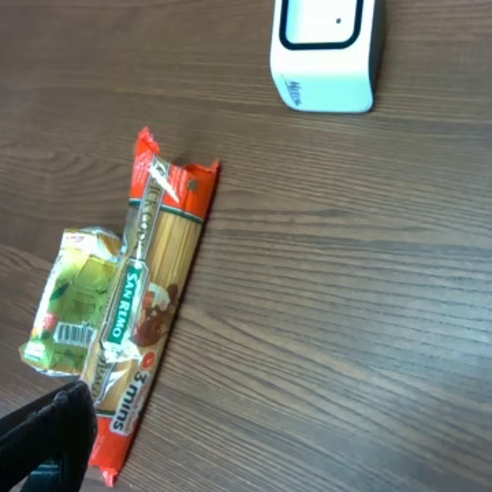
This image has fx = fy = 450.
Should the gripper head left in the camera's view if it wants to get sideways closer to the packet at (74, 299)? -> Yes
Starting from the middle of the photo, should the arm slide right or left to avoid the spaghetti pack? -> Right
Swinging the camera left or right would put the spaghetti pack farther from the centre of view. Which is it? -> Right
